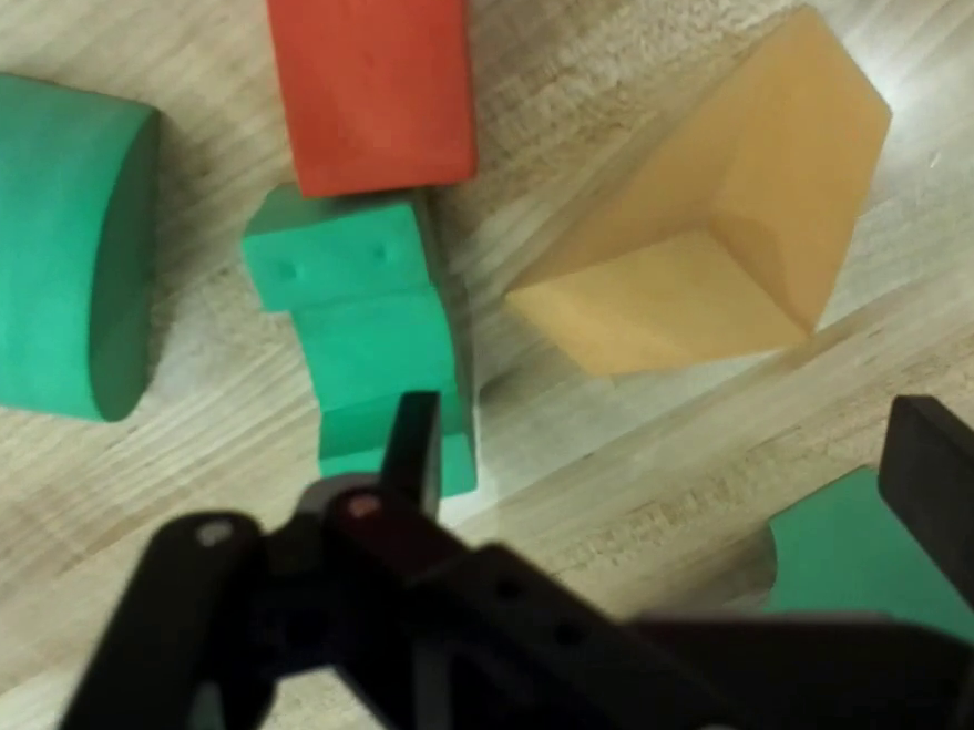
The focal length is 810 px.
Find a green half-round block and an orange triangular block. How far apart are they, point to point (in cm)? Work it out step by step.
Green half-round block: pixel (24, 254), depth ≈ 16.4 cm
Orange triangular block: pixel (685, 279), depth ≈ 17.4 cm
Difference across the image ≈ 13.5 cm
Depth difference = 17.4 - 16.4 = 1.0 cm
Distance = sqrt(difference across the image^2 + depth difference^2) = sqrt(13.5^2 + 1.0^2) = 13.5 cm
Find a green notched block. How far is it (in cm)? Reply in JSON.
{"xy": [335, 248], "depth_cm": 17.0}
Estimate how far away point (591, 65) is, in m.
0.194
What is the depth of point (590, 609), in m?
0.088
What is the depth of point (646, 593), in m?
0.270
